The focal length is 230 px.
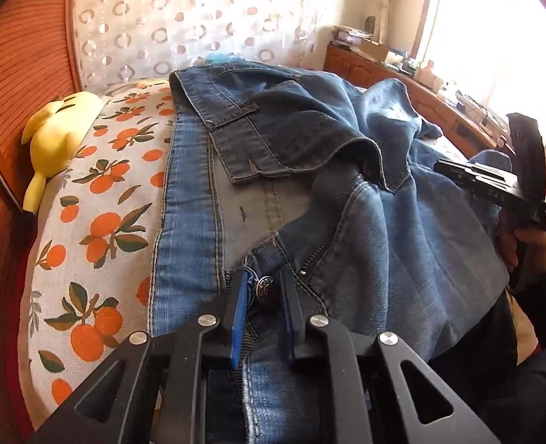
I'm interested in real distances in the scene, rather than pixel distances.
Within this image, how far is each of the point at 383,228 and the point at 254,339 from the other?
0.10 m

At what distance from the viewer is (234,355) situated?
65 mm

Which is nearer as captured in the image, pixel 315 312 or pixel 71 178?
pixel 315 312

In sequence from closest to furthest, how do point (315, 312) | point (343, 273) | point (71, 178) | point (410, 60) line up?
1. point (315, 312)
2. point (343, 273)
3. point (71, 178)
4. point (410, 60)

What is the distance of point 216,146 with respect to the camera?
0.20 meters

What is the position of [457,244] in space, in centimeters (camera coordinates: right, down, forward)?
(16.6, 1.9, 15.4)

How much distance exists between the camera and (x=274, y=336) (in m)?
0.10

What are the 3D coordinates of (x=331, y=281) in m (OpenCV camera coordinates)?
(0.032, 0.033, 0.121)

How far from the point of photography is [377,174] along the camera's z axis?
0.540ft

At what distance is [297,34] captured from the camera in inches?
59.93

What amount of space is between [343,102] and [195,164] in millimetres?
179

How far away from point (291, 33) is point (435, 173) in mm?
2075

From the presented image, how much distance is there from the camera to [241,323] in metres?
0.08

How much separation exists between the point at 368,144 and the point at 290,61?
2.13 metres

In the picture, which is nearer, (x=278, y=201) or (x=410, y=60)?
(x=278, y=201)

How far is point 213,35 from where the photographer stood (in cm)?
135.1

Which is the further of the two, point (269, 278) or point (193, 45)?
point (193, 45)

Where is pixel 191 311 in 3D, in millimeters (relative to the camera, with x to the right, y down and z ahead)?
(-43, 47, 109)

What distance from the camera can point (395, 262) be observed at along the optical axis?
13.5cm

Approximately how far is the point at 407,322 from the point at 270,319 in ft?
0.26

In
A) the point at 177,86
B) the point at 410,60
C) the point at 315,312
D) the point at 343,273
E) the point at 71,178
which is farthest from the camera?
the point at 410,60

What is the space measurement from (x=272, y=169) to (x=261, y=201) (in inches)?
1.30

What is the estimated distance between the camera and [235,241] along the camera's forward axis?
0.14 m
